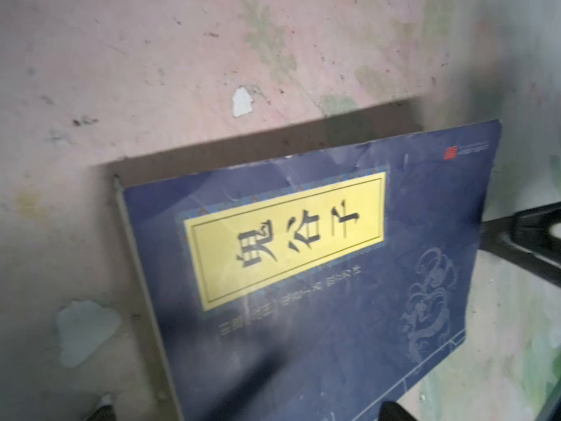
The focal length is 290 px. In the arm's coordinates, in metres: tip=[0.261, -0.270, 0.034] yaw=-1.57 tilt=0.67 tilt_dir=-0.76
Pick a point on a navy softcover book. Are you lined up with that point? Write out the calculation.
Navy softcover book: at (307, 257)
Going straight down, the gripper lands at: (234, 407)
Gap right in the image ≈ 0.028 m
Gap up in the image ≈ 0.049 m
Image right, in the arm's axes = (cos(yaw), sin(yaw)) = (cos(-1.57), sin(-1.57)) = (0.001, -1.000)
Image up, in the arm's axes = (-sin(yaw), cos(yaw)) = (1.000, 0.001)
Move = gap right × image right + gap up × image up = 0.028 × (0.001, -1.000) + 0.049 × (1.000, 0.001) = (0.049, -0.028) m
New position = tip + move = (0.261, -0.270) + (0.049, -0.028) = (0.310, -0.298) m
Distance to move = √(0.049² + (-0.028)²) = 0.056 m
Lined up (within 0.02 m)? 0.056 ≥ 0.02, so no
